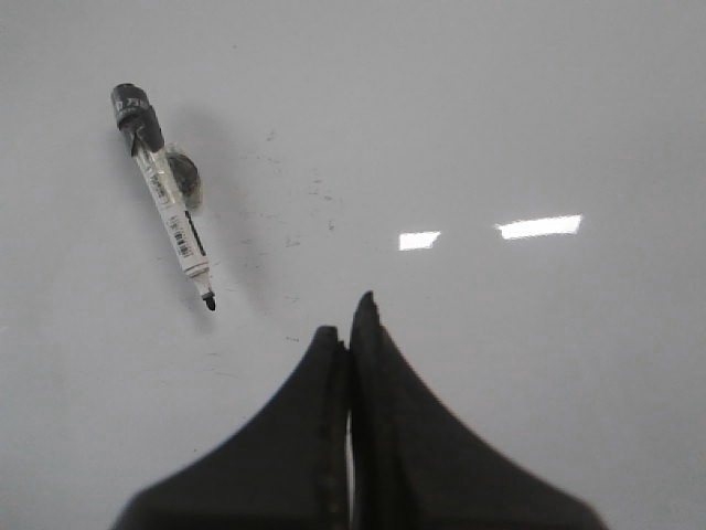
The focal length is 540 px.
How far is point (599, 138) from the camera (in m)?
0.31
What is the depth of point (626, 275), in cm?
29.8
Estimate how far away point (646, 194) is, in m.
0.31
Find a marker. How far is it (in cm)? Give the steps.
Position in the image: (136, 116)
Edge pixels: (124, 84), (195, 284)
Span in pixels = sqrt((195 - 124)**2 + (284 - 84)**2) = 212 px
Physical span ~ 11.3 cm
Distance from the camera = focal length * physical span / span in pixels = 540 * 11.3 / 212 = 28.8 cm
